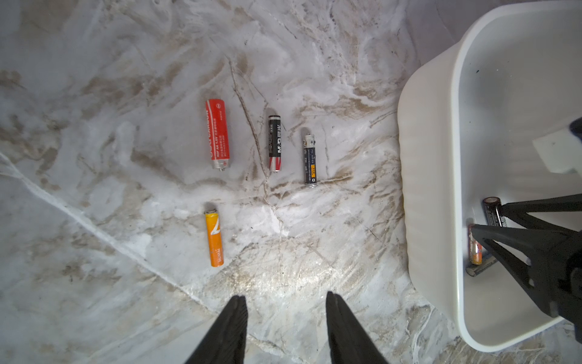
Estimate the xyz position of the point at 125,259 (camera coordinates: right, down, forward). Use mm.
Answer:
(-127, 51, 160)

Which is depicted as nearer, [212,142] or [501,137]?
[212,142]

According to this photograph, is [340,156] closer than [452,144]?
No

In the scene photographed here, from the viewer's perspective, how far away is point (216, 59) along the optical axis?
157mm

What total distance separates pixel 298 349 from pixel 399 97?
0.825 feet

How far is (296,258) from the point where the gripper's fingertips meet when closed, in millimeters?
98

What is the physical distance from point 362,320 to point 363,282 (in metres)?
0.041

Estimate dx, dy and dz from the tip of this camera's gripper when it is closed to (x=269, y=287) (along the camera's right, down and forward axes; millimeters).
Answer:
(-17, 34, 94)

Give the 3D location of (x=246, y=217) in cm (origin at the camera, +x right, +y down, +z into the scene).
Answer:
(-3.5, 2.3, 17.7)

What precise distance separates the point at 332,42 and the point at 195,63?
0.114 m

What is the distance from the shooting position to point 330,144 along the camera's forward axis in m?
0.186

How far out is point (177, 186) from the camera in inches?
6.36

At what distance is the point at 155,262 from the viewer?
6.49 inches

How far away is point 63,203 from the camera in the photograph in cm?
14.6

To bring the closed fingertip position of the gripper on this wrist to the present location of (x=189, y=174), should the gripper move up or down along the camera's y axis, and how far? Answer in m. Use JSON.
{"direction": "up", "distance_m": 0.061}

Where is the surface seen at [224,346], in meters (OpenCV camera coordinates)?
(-0.020, 0.047, 0.066)

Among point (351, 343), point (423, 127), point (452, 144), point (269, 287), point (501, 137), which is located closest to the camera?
point (351, 343)

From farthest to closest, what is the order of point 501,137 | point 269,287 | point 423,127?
point 501,137 → point 269,287 → point 423,127

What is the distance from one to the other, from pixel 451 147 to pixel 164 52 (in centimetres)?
21.2

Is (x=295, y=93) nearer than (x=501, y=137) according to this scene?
Yes

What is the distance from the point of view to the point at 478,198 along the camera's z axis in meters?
0.229

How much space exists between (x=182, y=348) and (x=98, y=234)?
0.113 m

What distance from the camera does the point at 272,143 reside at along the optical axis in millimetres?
166

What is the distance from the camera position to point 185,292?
0.173 meters

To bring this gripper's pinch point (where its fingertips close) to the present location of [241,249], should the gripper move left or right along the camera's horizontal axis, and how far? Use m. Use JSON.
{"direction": "left", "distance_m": 0.040}

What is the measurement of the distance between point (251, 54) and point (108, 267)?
0.191 m

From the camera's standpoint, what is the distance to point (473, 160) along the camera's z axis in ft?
0.726
